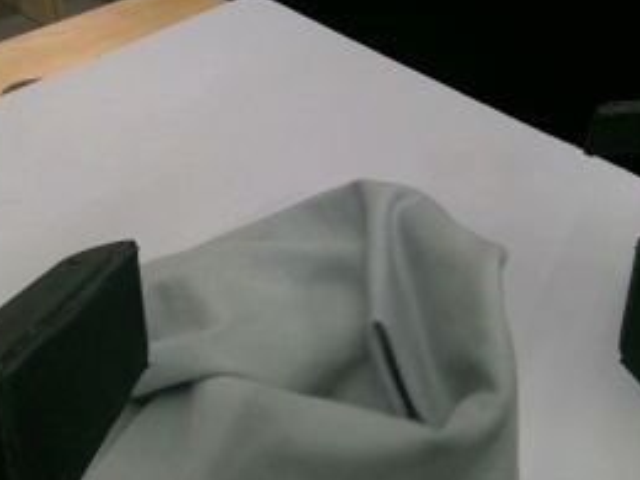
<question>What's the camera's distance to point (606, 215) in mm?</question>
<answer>396 mm.</answer>
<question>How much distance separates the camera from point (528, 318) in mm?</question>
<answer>322 mm.</answer>
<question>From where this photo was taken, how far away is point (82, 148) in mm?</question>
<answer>365 mm.</answer>
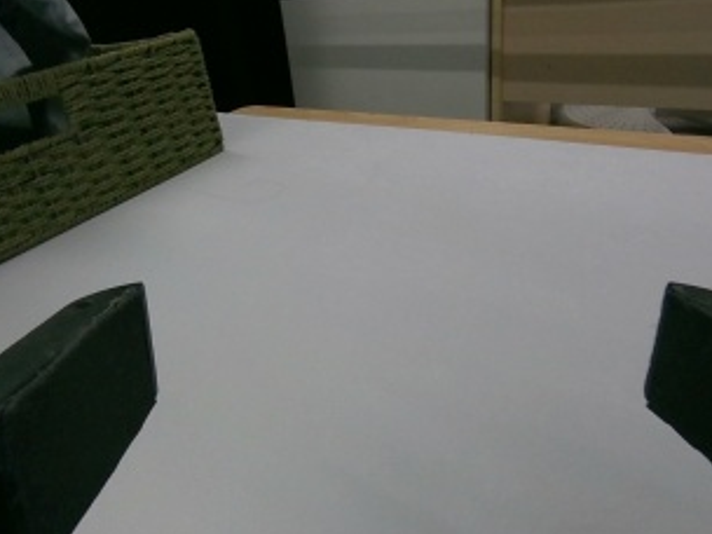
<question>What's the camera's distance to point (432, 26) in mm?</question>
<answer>1523 mm.</answer>
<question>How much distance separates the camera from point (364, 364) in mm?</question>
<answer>244 mm.</answer>
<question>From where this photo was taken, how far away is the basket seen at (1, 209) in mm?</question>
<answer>375 mm.</answer>
